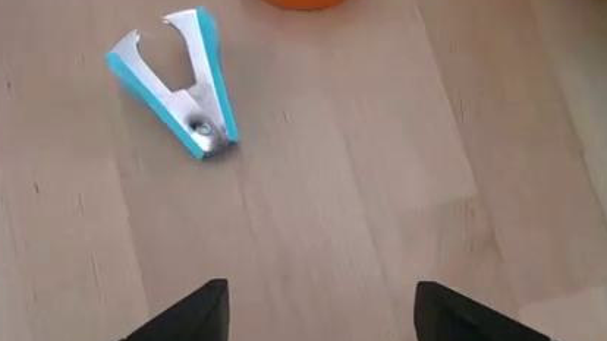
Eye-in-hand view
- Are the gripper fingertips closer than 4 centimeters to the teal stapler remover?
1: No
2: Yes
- 1
